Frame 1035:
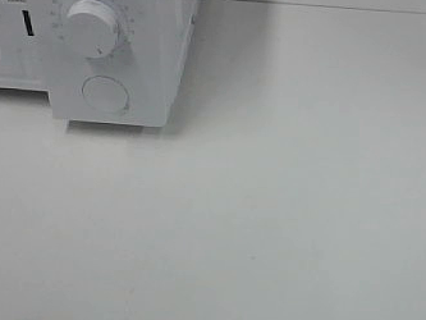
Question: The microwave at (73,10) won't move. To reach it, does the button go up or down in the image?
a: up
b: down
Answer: a

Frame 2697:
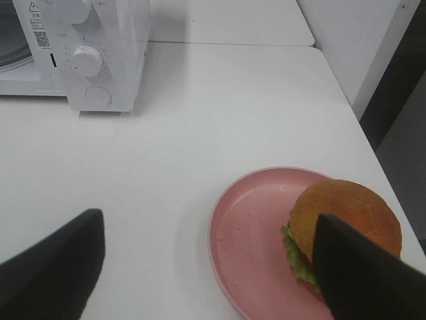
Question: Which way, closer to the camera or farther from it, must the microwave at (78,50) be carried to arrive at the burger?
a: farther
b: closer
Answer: b

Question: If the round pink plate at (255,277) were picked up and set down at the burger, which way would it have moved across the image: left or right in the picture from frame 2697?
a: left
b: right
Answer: b

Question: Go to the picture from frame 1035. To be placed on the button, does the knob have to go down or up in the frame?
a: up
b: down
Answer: b

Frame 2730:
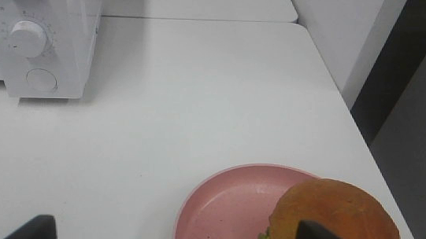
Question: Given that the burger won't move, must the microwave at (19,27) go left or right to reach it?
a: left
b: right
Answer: b

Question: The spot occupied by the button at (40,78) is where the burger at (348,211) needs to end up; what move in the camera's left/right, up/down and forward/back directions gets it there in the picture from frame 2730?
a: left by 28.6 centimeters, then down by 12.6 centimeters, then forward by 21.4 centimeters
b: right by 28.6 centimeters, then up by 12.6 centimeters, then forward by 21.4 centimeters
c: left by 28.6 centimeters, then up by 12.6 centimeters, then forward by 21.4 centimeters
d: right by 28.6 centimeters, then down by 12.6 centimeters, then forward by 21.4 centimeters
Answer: c

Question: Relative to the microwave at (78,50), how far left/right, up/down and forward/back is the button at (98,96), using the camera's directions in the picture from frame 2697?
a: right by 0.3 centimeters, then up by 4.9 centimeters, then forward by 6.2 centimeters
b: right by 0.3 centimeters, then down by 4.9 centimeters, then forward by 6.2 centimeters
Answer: b

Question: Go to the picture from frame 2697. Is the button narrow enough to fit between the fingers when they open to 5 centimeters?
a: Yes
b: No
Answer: a

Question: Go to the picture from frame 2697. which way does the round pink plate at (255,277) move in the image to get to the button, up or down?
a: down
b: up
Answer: b

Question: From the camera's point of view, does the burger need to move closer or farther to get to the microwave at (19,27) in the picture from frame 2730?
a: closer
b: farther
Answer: b

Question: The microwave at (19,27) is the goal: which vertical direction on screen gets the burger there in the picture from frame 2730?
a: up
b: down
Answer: a

